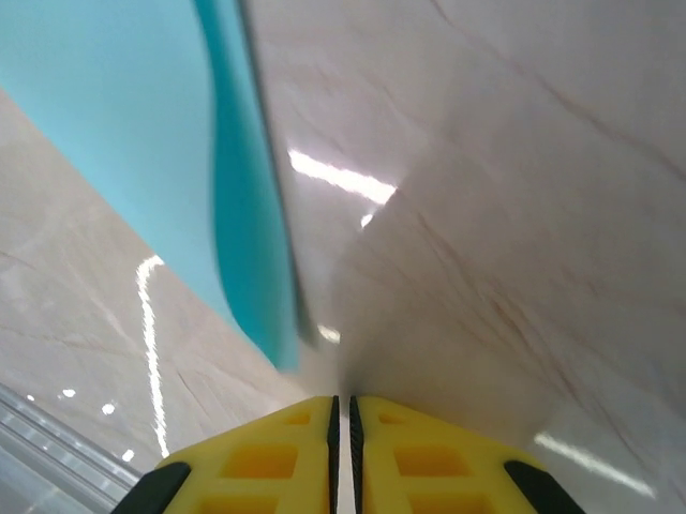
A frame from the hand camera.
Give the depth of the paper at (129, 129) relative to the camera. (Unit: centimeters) 8
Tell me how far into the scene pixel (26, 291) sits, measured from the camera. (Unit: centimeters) 14
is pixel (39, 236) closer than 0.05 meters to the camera No
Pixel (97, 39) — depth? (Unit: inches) 3
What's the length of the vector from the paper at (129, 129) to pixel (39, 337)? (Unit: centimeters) 11
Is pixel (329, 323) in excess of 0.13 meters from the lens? No
